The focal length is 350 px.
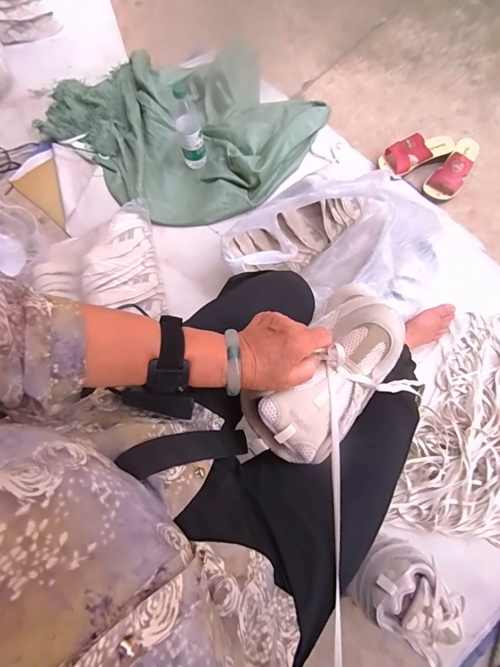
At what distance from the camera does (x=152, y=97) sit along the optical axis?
97.2 cm

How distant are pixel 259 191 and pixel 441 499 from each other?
84.8 cm

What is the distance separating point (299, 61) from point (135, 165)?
0.668m

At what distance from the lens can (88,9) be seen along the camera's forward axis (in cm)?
118.1

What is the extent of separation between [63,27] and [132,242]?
3.000 feet

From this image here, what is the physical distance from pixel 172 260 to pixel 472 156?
0.893 m

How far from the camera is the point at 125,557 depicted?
18.3 centimetres

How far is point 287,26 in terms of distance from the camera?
1.166 metres

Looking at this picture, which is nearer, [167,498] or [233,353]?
[167,498]

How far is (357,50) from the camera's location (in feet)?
3.756

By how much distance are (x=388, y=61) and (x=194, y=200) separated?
2.736ft

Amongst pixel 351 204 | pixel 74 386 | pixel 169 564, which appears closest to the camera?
pixel 169 564

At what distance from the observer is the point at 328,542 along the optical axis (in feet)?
1.190

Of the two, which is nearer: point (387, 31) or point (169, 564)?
point (169, 564)

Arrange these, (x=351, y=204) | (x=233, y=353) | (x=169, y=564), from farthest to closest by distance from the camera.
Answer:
(x=351, y=204), (x=233, y=353), (x=169, y=564)

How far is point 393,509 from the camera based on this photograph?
28.31 inches

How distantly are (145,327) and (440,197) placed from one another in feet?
3.220

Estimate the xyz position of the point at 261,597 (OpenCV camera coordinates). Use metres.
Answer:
(0.010, 0.216, 0.283)

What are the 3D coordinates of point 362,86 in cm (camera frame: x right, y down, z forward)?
(36.0, -79.2, 110.9)

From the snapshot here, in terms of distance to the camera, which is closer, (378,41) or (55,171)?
(55,171)

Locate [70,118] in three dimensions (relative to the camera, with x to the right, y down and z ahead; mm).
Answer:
(-508, -606, 977)

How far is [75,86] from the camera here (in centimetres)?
97.9

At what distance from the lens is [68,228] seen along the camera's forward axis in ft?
3.066
